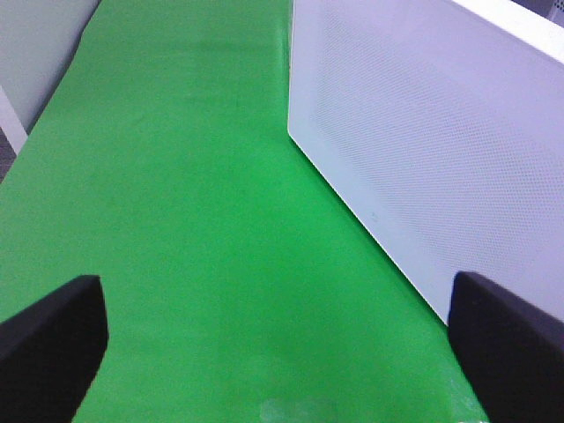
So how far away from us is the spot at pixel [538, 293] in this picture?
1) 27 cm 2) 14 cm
1
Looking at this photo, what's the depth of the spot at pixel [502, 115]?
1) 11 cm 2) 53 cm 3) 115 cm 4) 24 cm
4
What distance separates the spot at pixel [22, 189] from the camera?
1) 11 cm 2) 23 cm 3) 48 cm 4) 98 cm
3
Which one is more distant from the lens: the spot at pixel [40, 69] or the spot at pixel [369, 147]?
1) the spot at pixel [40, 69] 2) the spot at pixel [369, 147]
1
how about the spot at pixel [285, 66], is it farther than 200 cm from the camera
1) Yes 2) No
2
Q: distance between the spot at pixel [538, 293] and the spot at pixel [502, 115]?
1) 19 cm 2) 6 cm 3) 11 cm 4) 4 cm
3
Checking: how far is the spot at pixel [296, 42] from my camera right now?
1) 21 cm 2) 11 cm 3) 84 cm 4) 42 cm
4
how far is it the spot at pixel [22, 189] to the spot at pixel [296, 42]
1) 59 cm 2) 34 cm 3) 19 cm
2
